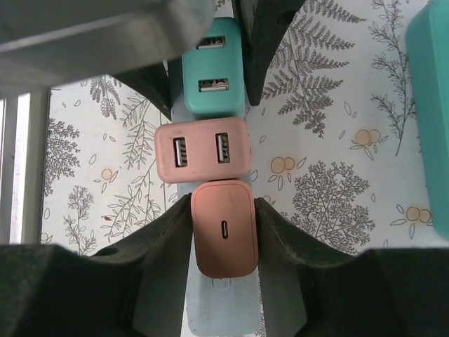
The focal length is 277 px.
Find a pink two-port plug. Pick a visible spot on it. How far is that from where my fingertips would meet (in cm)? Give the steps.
Where the fingertips would meet: pixel (222, 203), depth ≈ 14.9 cm
Pink two-port plug: pixel (204, 150), depth ≈ 11.5 cm
Ahead = object depth - fingertip depth = 11.5 - 14.9 = -3.4 cm
Right of the fingertips ≈ -0.7 cm
Down from the fingertips ≈ -2.6 cm
Distance = √(ahead² + right² + down²) = √((-3.4)² + (-0.7)² + (-2.6)²) = 4.3 cm
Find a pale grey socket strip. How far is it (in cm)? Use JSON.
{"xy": [225, 309], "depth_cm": 16.3}
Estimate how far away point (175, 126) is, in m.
0.12
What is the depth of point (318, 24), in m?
0.18
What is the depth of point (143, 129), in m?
0.19
